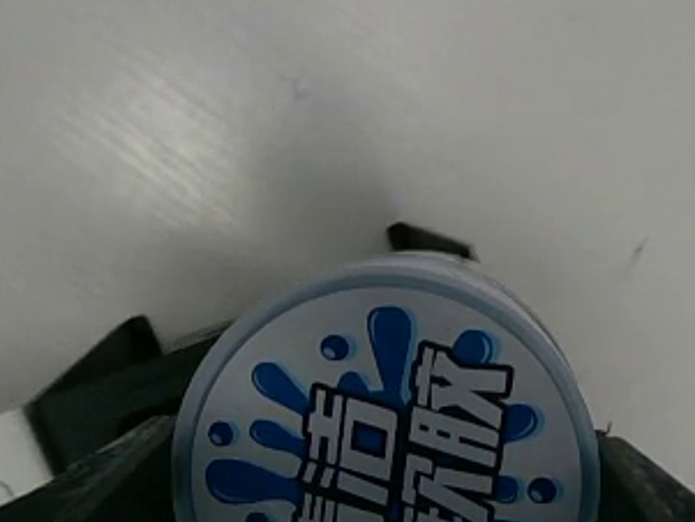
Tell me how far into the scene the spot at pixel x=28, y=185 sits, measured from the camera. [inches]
I'd estimate 13.0in.
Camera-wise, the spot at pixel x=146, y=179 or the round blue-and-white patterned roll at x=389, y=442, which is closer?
The round blue-and-white patterned roll at x=389, y=442 is in front.
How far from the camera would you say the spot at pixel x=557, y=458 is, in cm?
12.6cm.
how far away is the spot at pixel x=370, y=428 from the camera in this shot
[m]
The spot at pixel x=370, y=428 sits about 0.131m away.
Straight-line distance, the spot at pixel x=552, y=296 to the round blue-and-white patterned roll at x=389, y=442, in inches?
Straight line: 9.0in.
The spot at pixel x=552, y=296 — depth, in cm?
Depth: 34.7cm.
